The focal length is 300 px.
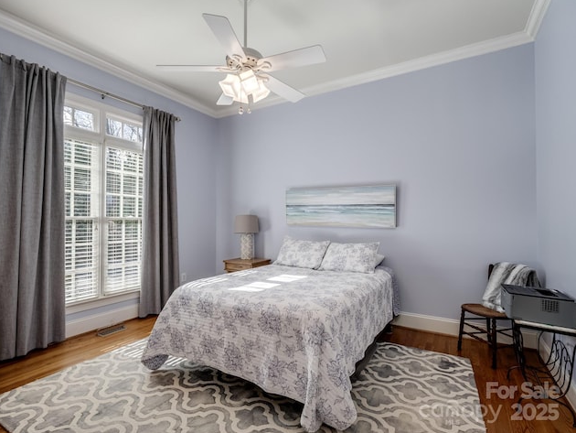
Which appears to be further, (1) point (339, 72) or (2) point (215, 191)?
(2) point (215, 191)

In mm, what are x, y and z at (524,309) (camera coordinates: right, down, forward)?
(1551, 612, 2000)

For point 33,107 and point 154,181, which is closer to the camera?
point 33,107

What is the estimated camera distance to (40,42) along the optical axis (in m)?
2.86

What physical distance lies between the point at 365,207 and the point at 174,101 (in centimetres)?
299

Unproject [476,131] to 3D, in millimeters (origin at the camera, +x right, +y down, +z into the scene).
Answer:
(1889, -851, 3048)

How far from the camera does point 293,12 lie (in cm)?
253

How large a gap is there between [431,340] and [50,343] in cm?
370

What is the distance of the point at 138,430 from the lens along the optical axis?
1.74m

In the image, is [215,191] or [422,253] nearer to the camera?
[422,253]

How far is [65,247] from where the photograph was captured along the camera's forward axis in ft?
9.96

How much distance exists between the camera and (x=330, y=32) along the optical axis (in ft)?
9.23

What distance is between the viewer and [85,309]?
327 centimetres

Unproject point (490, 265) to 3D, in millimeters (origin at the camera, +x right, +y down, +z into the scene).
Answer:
(1946, 475, 2929)

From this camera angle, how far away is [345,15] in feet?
8.45

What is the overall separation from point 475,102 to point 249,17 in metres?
2.33

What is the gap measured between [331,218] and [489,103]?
2.00 metres

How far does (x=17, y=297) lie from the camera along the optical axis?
2.63 meters

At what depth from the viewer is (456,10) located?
2508mm

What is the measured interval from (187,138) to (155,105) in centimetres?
61

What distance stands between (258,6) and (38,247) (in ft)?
9.35

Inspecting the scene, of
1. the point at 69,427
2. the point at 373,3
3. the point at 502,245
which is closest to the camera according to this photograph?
the point at 69,427

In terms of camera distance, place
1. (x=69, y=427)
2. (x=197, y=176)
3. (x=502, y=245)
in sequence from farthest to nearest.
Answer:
(x=197, y=176) > (x=502, y=245) > (x=69, y=427)
